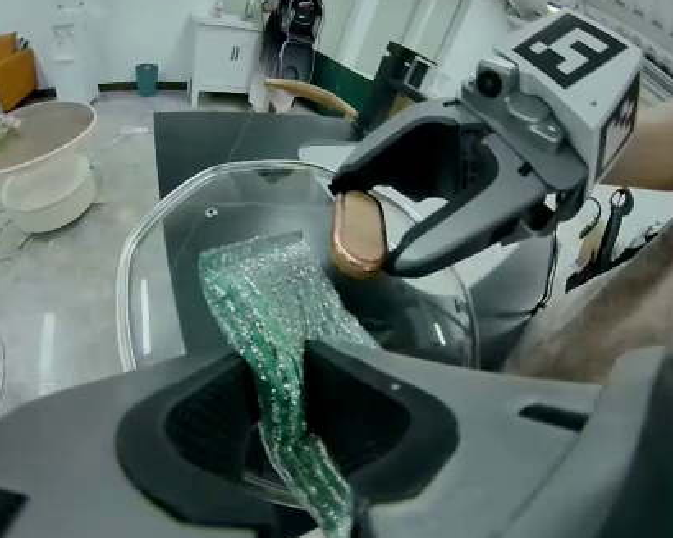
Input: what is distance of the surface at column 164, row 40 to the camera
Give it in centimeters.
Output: 131.4 cm
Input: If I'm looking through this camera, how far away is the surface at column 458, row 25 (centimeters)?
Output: 267.4 cm
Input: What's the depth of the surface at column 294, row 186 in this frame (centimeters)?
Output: 25.4 cm
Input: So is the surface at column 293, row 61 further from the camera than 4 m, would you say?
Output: No
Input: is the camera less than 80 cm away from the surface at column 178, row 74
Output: No
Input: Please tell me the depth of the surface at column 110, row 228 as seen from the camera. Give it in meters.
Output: 0.819 m
